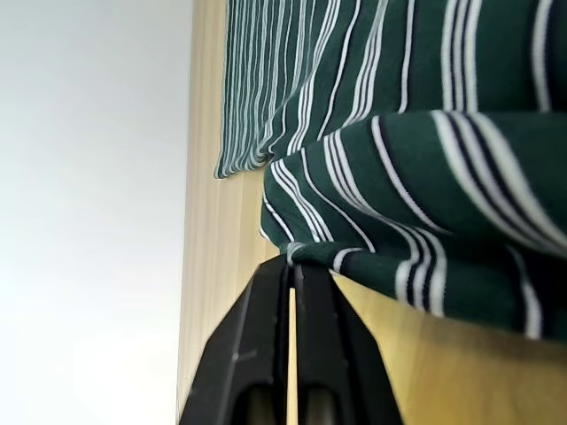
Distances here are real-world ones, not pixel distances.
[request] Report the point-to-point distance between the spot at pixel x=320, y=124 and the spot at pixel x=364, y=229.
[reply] About 0.069 meters
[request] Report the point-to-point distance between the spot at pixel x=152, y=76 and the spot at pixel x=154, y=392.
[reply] About 0.756 meters
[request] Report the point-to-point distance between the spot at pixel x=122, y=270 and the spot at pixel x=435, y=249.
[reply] About 0.681 meters
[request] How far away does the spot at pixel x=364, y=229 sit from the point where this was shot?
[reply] About 0.100 meters
